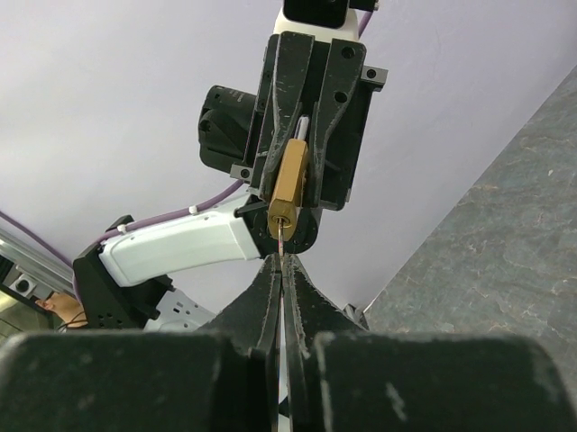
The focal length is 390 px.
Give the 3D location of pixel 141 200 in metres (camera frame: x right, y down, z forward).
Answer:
(-0.289, -0.031, 0.767)

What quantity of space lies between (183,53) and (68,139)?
0.275m

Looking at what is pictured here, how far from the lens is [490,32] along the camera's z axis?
701 millimetres

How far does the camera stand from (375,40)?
0.700 m

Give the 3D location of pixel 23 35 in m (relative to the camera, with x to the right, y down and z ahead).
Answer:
(-0.467, -0.319, 0.680)

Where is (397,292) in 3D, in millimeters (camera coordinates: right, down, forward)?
(195, 139, 700)

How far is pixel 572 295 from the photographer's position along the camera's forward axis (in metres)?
0.405

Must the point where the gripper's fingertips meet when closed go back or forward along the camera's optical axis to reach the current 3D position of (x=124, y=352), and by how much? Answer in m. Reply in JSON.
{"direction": "back", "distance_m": 0.116}

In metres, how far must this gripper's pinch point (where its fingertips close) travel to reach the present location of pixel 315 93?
0.116

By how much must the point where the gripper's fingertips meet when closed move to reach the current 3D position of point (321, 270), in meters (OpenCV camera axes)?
(0.071, 0.097, 0.669)

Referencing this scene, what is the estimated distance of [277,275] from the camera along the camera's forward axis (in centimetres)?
11.7

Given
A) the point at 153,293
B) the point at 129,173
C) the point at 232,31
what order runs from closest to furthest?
the point at 153,293 < the point at 232,31 < the point at 129,173

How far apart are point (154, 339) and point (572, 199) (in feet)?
1.899

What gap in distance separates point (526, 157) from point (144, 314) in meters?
0.607

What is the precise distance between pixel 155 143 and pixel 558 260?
663mm

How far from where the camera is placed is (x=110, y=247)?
1.370ft

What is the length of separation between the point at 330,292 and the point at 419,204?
0.850ft

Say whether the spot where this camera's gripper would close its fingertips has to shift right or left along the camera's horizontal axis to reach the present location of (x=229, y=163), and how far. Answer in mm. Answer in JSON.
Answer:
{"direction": "left", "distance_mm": 50}

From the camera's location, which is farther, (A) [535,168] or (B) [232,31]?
(B) [232,31]

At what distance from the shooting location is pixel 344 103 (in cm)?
21.6

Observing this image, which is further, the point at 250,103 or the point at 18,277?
the point at 18,277

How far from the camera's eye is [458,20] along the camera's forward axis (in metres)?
0.694

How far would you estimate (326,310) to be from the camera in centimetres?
9.0

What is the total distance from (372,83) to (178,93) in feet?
1.802

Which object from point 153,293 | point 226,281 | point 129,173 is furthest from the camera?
point 226,281

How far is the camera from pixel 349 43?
8.99 inches
